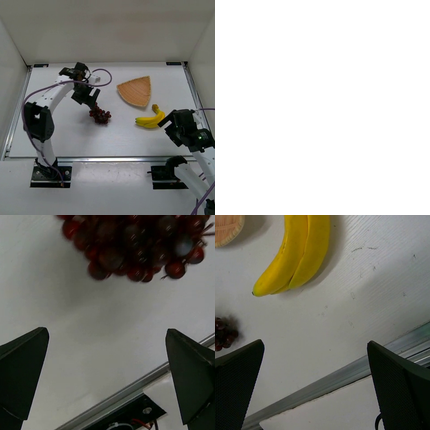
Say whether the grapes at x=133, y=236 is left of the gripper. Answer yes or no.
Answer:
No.
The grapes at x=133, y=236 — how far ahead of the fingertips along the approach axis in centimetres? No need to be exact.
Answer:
Approx. 8 cm.
